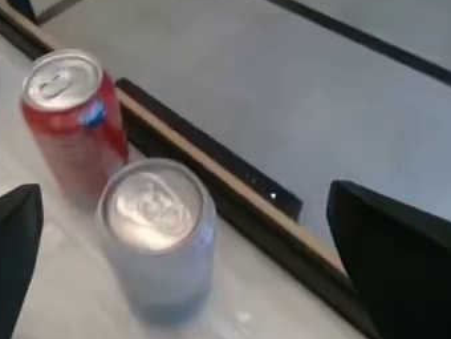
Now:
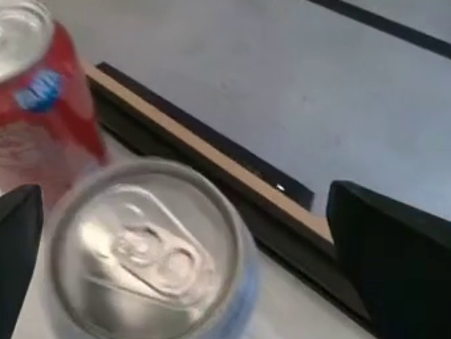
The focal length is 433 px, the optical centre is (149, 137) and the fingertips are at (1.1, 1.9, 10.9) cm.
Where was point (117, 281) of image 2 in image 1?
[137, 223]
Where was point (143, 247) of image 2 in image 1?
[152, 206]
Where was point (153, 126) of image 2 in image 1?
[160, 137]
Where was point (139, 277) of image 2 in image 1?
[149, 220]
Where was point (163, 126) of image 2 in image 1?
[167, 137]
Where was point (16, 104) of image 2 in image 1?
[77, 122]
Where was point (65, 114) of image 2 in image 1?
[105, 129]
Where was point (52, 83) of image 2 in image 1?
[99, 109]
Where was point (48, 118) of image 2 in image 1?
[95, 132]
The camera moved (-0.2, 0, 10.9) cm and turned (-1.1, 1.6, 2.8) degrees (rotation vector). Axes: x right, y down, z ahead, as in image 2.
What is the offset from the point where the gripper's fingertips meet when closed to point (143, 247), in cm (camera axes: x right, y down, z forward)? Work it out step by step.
Match in image 1: (152, 206)
Lens distortion: small
With the camera's turn undone = (152, 206) rotated by (1.1, -1.6, -2.8) degrees = (143, 198)
Parallax in y = 198 − 247 = -49 px
Pixels from centre = 198 − 137 = 61 px
Depth = (focal length × move down − pixels from centre × move ahead) / parallax = (433 × 0 − 61 × 10.9) / (-49) = (0 − 664.9) / (-49) = -664.9 / (-49) = 13.6 cm
Right of the camera = (x − centre x) × depth / focal length = (143 − 149) × 13.6 / 433 = -0.2 cm
Down from the camera = (y − centre y) × depth / focal length = (247 − 137) × 13.6 / 433 = 3.5 cm
From the fingertips = (right, down, depth) − fingertips = (-0.2, 3.5, 13.6) − (1.1, 1.9, 10.9) = (-1.3, 1.6, 2.7) cm
Between the fingers? no
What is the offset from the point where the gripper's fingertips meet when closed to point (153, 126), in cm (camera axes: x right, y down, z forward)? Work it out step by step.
Match in image 1: (160, 137)
Lens distortion: small
With the camera's turn undone = (160, 137) rotated by (1.1, -1.6, -2.8) degrees = (148, 128)
Parallax in x = 148 − 153 = -5 px, too small to triangulate
Depth ≈ 28.9 cm
Right of the camera = (x − centre x) × depth / focal length = (153 − 149) × 28.9 / 433 = 0.3 cm
Down from the camera = (y − centre y) × depth / focal length = (126 − 137) × 28.9 / 433 = -0.7 cm
From the fingertips = (right, down, depth) − fingertips = (0.3, -0.7, 28.9) − (1.1, 1.9, 10.9) = (-0.8, -2.6, 18.0) cm
Between the fingers? no
